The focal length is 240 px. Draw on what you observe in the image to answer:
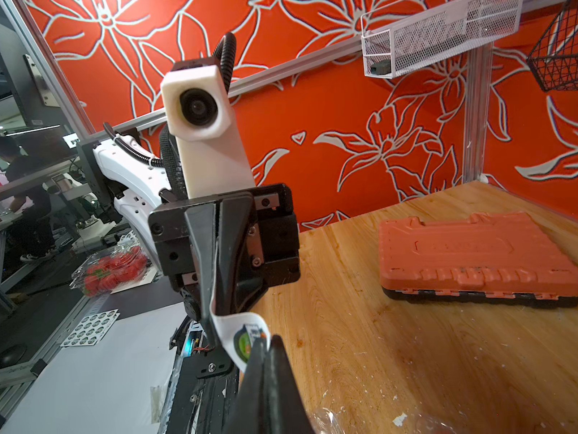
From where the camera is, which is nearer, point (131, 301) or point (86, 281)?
point (131, 301)

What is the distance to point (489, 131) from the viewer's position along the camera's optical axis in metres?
0.720

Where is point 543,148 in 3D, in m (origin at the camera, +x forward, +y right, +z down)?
(0.601, 0.575, -0.147)

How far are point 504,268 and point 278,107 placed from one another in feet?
1.869

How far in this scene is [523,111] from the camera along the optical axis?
2.022ft

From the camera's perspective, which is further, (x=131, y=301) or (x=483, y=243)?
(x=131, y=301)

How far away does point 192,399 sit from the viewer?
1.354 ft

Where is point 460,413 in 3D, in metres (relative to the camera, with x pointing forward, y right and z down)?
(0.331, 0.214, 0.230)

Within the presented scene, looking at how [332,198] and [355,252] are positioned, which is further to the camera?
[332,198]

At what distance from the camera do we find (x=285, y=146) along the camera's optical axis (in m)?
0.709

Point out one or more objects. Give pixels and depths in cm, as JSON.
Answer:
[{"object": "sticker sheet", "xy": [225, 325], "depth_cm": 9.8}]

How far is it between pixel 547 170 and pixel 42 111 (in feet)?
4.090

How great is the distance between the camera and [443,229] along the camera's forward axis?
53.2 cm

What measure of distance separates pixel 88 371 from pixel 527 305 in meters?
0.857

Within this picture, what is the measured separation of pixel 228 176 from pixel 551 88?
54.3cm

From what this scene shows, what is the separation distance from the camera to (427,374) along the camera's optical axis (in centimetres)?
37.4

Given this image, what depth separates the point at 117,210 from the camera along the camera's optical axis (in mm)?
418

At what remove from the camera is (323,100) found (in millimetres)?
671
